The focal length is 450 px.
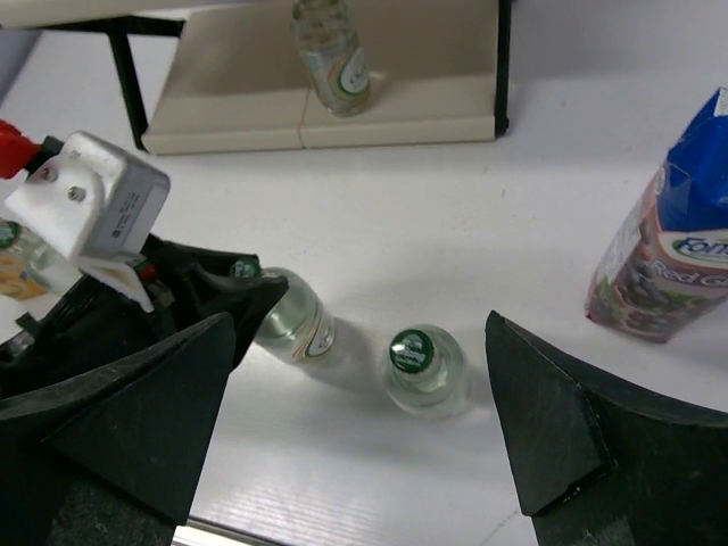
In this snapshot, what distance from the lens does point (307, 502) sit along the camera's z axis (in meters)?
0.406

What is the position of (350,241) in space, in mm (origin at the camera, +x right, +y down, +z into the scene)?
(-25, -32, 498)

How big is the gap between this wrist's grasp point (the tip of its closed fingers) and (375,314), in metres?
0.312

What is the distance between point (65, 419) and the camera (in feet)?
0.234

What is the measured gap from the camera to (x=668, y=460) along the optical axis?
2.18 inches

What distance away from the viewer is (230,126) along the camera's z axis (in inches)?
22.52

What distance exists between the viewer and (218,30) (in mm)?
650

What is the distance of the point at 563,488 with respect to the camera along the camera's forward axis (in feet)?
0.287

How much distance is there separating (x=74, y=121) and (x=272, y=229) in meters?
0.424

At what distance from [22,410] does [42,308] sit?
608 millimetres

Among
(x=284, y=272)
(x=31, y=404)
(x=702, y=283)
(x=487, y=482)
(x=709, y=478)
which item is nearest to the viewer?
(x=709, y=478)

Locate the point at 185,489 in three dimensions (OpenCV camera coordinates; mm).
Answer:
(-48, 57, 114)

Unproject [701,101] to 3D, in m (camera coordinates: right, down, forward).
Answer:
(0.347, -0.179, 0.468)

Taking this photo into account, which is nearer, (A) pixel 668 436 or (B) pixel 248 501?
(A) pixel 668 436

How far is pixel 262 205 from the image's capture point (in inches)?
21.44

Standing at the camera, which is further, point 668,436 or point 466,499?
point 466,499

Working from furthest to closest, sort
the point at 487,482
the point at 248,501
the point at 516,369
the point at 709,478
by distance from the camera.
1. the point at 248,501
2. the point at 487,482
3. the point at 516,369
4. the point at 709,478

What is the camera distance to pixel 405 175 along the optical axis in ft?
1.687

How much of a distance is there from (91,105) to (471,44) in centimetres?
58.3

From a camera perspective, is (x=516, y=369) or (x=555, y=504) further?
(x=516, y=369)

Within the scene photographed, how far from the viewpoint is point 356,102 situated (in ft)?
1.690

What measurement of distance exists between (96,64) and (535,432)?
34.92 inches

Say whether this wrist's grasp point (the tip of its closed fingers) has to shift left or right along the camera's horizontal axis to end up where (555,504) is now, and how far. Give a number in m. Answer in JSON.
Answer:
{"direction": "right", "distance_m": 0.043}

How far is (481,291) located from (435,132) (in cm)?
19.2

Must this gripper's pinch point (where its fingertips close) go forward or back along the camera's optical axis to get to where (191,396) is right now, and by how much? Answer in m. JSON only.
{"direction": "back", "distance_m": 0.032}

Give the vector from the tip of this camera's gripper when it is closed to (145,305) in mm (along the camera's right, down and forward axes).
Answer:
(-101, -2, 57)

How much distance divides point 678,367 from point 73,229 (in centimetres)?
44.3
